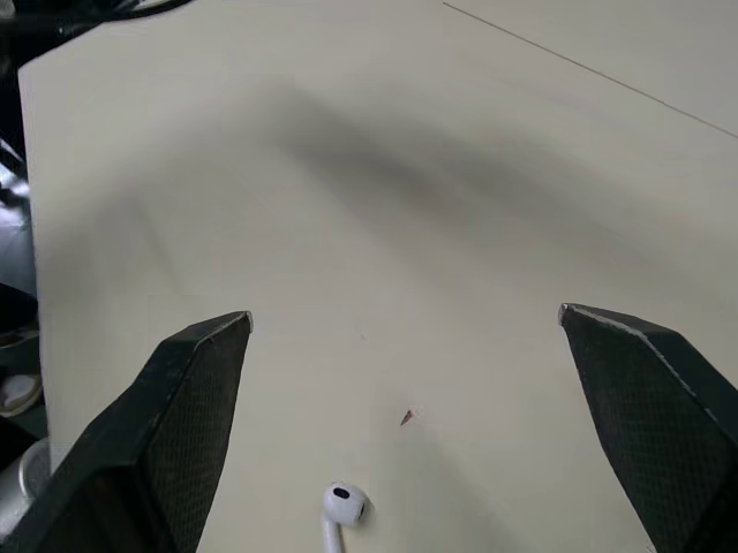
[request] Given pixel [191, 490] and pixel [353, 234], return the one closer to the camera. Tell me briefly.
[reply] Pixel [191, 490] is the nearer one.
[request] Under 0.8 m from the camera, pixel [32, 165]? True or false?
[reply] true
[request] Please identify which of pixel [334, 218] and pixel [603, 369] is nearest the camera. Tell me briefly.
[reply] Pixel [603, 369] is in front.
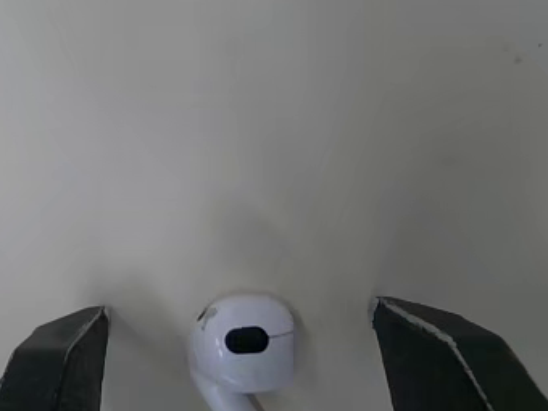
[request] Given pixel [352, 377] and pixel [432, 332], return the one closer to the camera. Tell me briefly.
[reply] Pixel [432, 332] is the nearer one.
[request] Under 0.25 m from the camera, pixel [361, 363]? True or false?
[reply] true
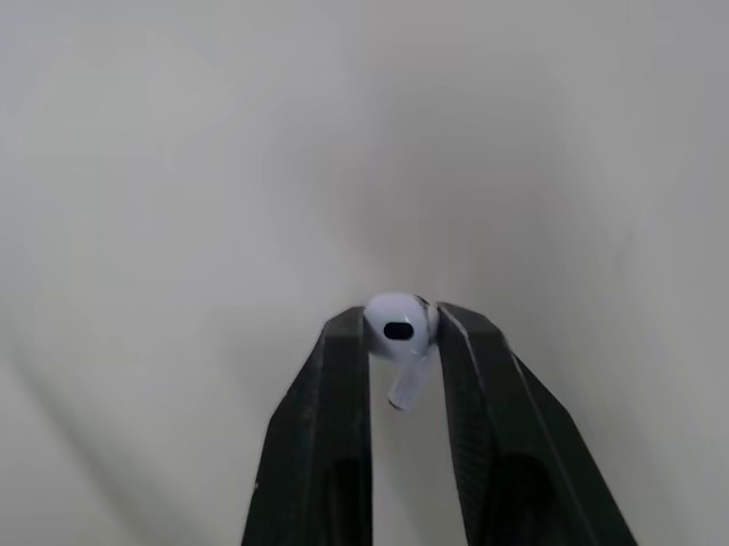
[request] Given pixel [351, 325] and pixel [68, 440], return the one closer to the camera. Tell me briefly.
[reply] Pixel [351, 325] is the nearer one.
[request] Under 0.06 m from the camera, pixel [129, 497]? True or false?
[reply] false
